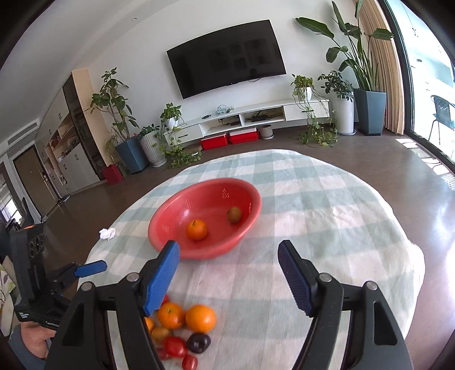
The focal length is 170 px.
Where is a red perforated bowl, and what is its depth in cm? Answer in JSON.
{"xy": [207, 201], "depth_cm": 36.3}
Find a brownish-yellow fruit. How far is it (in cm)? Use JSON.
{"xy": [234, 213], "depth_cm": 30.5}
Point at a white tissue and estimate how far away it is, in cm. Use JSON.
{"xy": [108, 234], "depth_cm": 37.1}
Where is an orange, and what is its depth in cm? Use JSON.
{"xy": [201, 318], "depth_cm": 16.1}
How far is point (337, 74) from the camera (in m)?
1.281
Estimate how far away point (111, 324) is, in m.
0.181
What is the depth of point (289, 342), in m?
0.132
